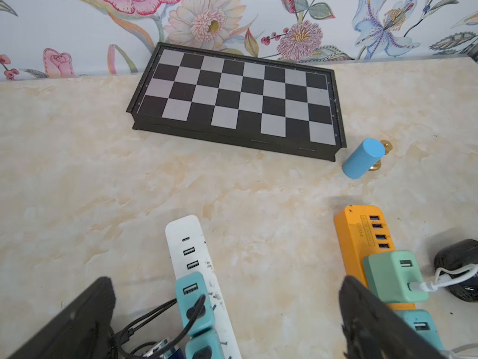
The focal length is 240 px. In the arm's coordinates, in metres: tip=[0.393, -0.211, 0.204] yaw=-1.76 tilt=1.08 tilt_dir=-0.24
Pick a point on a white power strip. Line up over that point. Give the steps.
White power strip: pixel (185, 239)
Spot straight below the gripper: (215, 313)
Gap right in the picture ~ -0.032 m
Gap up in the picture ~ 0.068 m
Picture right, in the arm's axes = (cos(yaw), sin(yaw)) = (cos(-1.76), sin(-1.76)) = (-0.188, -0.982)
Picture up, in the arm's axes = (-sin(yaw), cos(yaw)) = (0.982, -0.188)
Move = gap right * picture right + gap up * picture up = -0.032 * (-0.188, -0.982) + 0.068 * (0.982, -0.188) = (0.073, 0.019) m
Target = tip + move = (0.393, -0.211) + (0.073, 0.019) = (0.466, -0.192) m
Length of the move = sqrt(0.073**2 + 0.019**2) = 0.075 m
Lined up already (within 0.02 m)? 0.075 >= 0.02, so no
